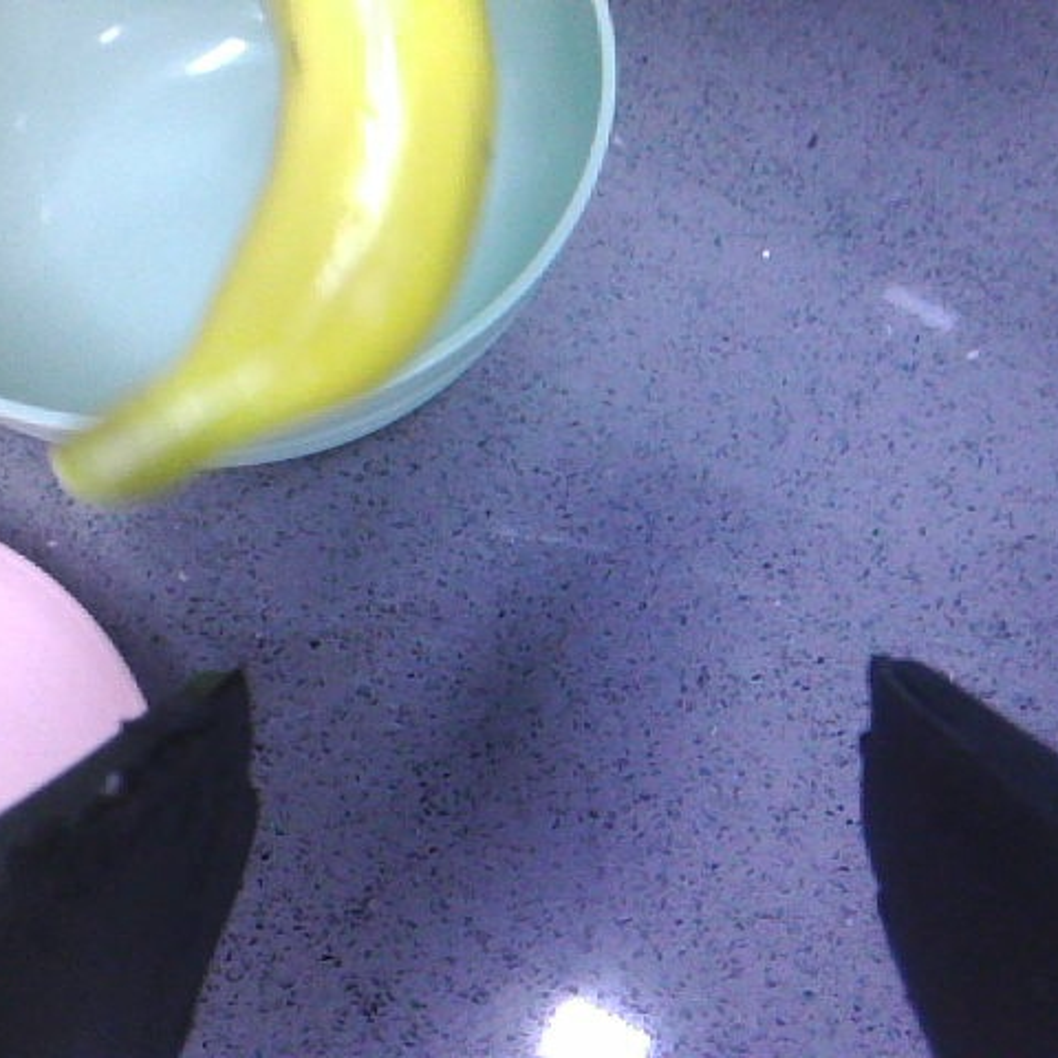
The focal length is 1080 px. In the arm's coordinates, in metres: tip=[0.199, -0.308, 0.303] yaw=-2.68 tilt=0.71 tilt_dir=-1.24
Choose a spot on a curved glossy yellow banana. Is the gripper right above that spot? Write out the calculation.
Curved glossy yellow banana: at (351, 254)
Where the gripper would land: (453, 845)
Gap right in the image: about -0.027 m
Gap up in the image: about 0.068 m
Image right, in the arm's axes = (cos(yaw), sin(yaw)) = (cos(-2.68), sin(-2.68)) = (-0.895, -0.445)
Image up, in the arm's axes = (-sin(yaw), cos(yaw)) = (0.445, -0.895)
Move = gap right * image right + gap up * image up = -0.027 * (-0.895, -0.445) + 0.068 * (0.445, -0.895) = (0.054, -0.049) m
New position = tip + move = (0.199, -0.308) + (0.054, -0.049) = (0.253, -0.357) m
Distance to move = sqrt(0.054^2 + (-0.049)^2) = 0.073 m
Lined up (within 0.02 m)? 0.073 >= 0.02, so no
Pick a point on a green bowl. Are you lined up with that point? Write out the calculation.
Green bowl: at (58, 159)
Where the gripper would land: (453, 845)
Gap right in the image: about -0.126 m
Gap up in the image: about 0.188 m
Image right, in the arm's axes = (cos(yaw), sin(yaw)) = (cos(-2.68), sin(-2.68)) = (-0.895, -0.445)
Image up, in the arm's axes = (-sin(yaw), cos(yaw)) = (0.445, -0.895)
Move = gap right * image right + gap up * image up = -0.126 * (-0.895, -0.445) + 0.188 * (0.445, -0.895) = (0.196, -0.112) m
New position = tip + move = (0.199, -0.308) + (0.196, -0.112) = (0.395, -0.420) m
Distance to move = sqrt(0.196^2 + (-0.112)^2) = 0.226 m
Lined up (within 0.02 m)? 0.226 >= 0.02, so no
